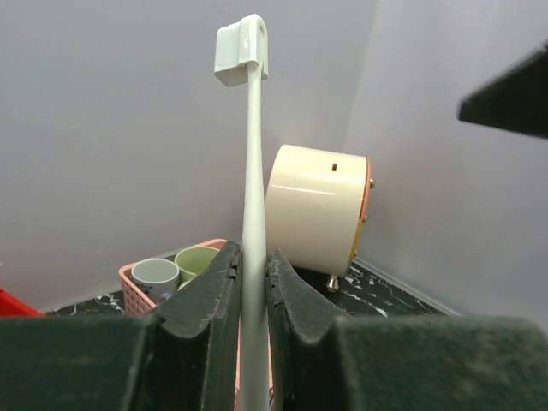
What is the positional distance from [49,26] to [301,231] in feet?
1.56

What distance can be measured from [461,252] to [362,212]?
273 millimetres

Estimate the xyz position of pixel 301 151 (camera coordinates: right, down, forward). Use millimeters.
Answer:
(52, -103, 708)

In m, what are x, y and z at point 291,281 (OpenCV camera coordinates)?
(0.005, 0.021, 0.102)

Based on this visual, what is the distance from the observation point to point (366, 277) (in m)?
0.80

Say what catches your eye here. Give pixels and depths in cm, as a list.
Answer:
- pink basket (130, 287): 51.3 cm
- slender white toothbrush (253, 171): 14.8 cm

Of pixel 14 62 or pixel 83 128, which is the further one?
pixel 83 128

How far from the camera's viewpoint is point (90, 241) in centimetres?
57.7

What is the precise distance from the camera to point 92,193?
1.828ft

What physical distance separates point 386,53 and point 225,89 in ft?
1.28

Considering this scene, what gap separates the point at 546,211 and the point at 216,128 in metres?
0.60

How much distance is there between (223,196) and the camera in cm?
75.6

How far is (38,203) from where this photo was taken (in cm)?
50.5

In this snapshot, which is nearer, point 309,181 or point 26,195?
point 26,195

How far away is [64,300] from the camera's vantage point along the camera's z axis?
0.57m

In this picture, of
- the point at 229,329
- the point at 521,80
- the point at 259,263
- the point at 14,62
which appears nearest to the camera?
the point at 229,329

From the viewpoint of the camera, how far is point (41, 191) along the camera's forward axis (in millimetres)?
504

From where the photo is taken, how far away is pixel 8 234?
489mm
